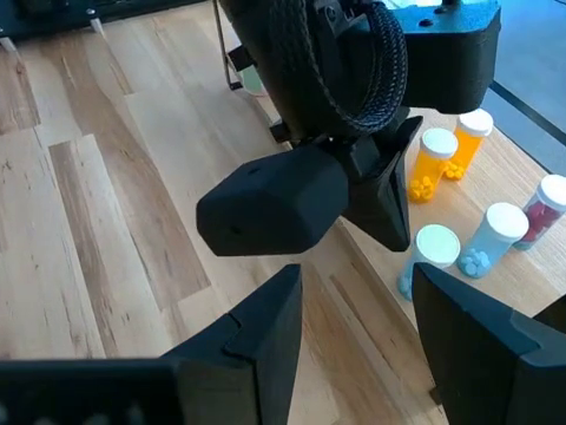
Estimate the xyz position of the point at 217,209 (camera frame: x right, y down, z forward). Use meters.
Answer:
(-0.026, -0.001, 0.162)

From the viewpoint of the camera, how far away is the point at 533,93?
177.2cm

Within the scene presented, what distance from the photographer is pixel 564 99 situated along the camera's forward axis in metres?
1.742

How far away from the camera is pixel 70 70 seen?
50.4cm

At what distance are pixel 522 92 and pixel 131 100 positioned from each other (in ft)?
6.424

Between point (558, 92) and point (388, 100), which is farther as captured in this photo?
point (558, 92)

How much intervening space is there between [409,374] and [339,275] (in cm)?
9.6

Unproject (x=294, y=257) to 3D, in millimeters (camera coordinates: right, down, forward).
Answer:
(11, 40, 338)

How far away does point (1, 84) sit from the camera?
48.9 centimetres

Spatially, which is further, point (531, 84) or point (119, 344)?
point (531, 84)

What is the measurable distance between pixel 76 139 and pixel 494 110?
1.816 metres

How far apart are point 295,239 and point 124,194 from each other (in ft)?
0.949

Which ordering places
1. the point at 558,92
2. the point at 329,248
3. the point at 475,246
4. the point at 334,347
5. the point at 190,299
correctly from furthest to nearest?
the point at 558,92, the point at 329,248, the point at 190,299, the point at 334,347, the point at 475,246

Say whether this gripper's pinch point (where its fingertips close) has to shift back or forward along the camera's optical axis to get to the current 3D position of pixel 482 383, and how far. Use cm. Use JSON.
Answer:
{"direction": "back", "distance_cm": 4.3}

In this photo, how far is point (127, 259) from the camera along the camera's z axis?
34.3cm

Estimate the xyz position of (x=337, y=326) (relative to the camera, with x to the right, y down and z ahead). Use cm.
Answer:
(4.4, 9.0, 30.0)

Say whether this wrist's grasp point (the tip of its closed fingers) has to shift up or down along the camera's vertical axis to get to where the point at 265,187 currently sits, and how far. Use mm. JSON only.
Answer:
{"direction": "up", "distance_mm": 28}

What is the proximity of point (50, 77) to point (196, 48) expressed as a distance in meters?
0.178

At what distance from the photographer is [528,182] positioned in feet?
1.052

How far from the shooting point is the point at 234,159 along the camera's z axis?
40.8 cm

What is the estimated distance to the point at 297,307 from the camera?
0.093m

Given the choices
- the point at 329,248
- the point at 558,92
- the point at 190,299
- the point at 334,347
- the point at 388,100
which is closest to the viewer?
the point at 388,100

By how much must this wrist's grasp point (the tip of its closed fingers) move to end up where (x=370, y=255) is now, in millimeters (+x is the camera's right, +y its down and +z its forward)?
(44, 14, 177)

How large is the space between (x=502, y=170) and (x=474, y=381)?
1.043 ft

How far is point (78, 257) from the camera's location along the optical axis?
34.5 cm

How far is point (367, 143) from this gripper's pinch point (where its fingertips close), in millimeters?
94
